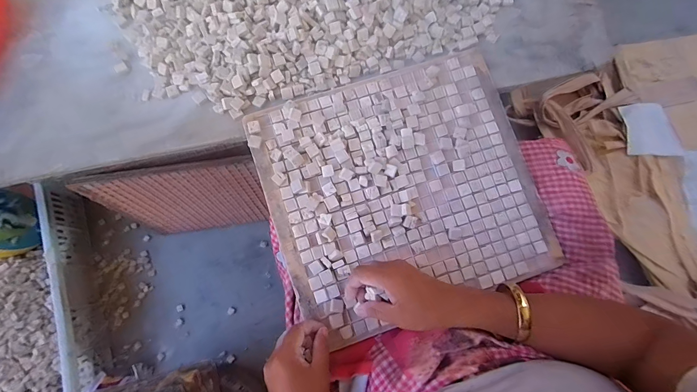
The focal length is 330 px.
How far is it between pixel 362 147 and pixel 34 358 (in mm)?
884

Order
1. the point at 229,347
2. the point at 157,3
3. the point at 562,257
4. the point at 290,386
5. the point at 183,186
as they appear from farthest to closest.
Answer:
the point at 229,347
the point at 183,186
the point at 157,3
the point at 562,257
the point at 290,386

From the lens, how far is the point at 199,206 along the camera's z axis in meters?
0.795

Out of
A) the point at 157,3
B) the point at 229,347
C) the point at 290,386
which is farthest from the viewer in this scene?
the point at 229,347

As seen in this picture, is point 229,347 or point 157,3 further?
point 229,347

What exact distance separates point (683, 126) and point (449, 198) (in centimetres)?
123.1

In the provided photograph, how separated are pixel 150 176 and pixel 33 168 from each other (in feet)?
0.627

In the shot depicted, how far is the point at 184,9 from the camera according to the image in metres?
0.480

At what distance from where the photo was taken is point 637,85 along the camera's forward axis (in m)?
1.138

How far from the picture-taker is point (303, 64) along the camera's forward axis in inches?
18.34

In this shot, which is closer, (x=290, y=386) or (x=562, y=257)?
(x=290, y=386)

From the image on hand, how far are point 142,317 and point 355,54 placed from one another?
0.865 metres

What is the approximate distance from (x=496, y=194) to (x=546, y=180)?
0.080 meters

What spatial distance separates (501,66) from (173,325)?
95.0 cm

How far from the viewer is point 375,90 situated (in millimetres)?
460

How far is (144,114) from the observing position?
464 mm

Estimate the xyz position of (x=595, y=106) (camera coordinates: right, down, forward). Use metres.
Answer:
(0.786, -0.285, 1.056)

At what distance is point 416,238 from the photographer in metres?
0.431

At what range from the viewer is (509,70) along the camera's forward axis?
0.490 meters

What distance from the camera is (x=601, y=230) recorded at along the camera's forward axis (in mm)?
438

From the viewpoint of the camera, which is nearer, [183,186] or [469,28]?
[469,28]

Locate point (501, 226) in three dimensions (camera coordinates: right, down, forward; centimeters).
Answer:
(20.3, 4.1, 44.1)

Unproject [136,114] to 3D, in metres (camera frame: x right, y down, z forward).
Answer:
(-0.296, -0.114, 0.464)
